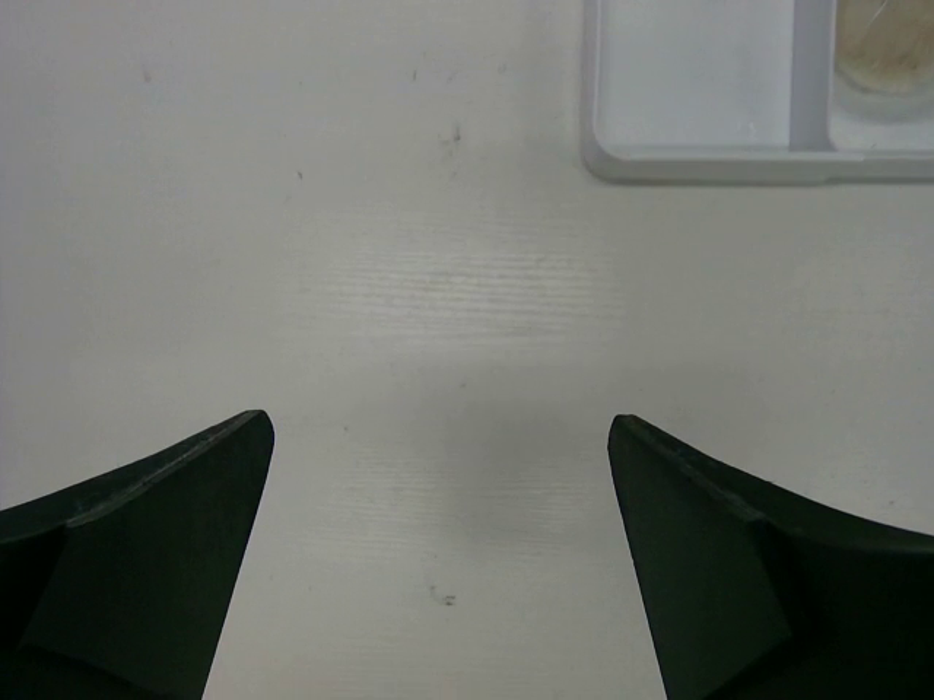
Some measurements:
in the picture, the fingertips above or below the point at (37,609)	above
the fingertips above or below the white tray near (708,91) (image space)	below
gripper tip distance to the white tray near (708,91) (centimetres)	28.0
